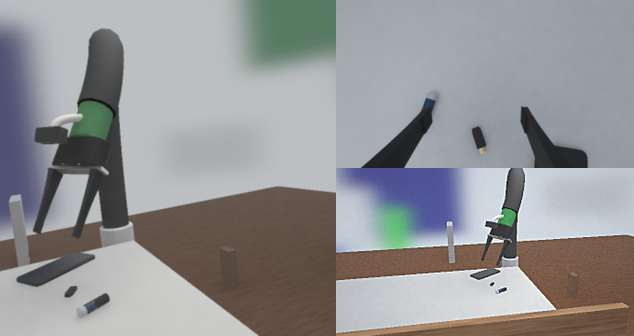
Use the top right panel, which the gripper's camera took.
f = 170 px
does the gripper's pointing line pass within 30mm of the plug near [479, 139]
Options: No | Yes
No
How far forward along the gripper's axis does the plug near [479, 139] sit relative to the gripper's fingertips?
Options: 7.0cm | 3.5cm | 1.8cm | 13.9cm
7.0cm
